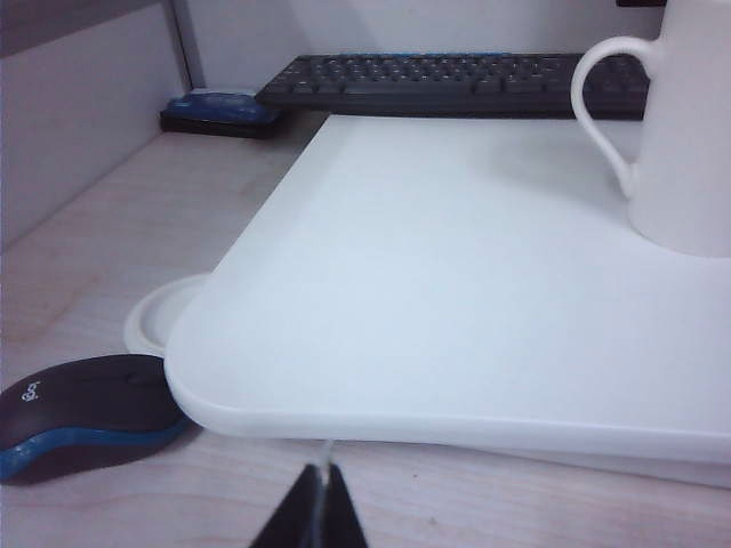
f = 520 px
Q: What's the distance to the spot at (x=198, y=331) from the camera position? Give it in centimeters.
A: 24.5 centimeters
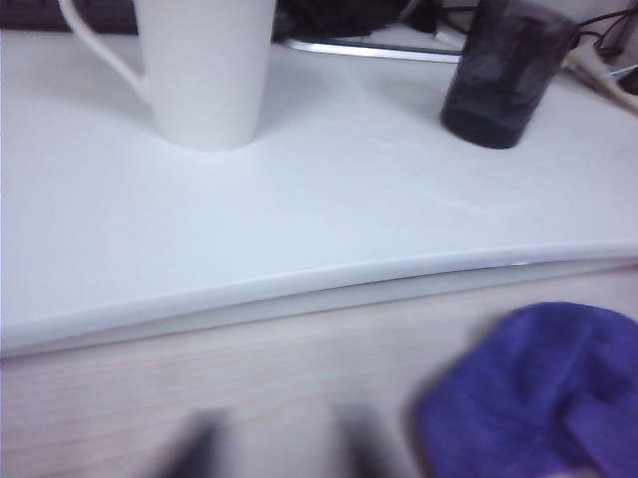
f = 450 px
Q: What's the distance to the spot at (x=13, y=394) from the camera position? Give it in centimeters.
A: 21.1 centimeters
